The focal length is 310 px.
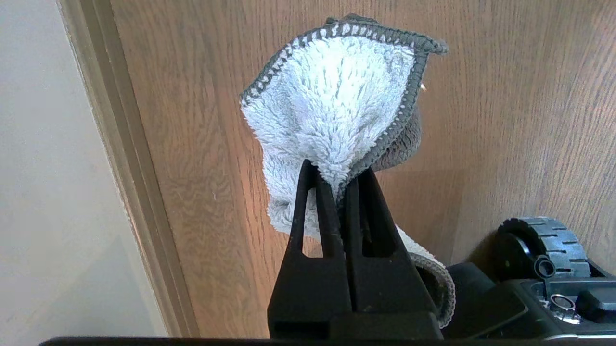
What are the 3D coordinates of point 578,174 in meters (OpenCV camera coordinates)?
(0.439, -0.004, 0.502)

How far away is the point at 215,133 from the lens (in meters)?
0.47

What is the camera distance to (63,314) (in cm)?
34.2

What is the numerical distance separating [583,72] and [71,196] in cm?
67.8

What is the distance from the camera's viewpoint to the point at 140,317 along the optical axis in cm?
48.1

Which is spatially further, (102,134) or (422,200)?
(422,200)

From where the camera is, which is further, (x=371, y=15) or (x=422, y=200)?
(x=422, y=200)

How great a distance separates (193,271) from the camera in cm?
58.1

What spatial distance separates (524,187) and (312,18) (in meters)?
0.43

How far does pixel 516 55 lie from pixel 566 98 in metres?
0.11

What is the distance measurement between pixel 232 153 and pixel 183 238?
7.29 inches

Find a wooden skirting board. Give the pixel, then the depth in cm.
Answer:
[125, 167], 42.7 cm

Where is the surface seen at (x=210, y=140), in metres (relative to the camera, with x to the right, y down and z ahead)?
(-0.145, -0.056, 0.478)

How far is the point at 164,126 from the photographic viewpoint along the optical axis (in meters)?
0.47

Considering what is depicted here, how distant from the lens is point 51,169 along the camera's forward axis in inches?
12.83

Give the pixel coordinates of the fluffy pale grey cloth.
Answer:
(332, 96)

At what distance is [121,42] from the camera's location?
418 mm

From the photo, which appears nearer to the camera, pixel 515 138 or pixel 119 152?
pixel 119 152

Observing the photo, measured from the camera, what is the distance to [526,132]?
18.71 inches
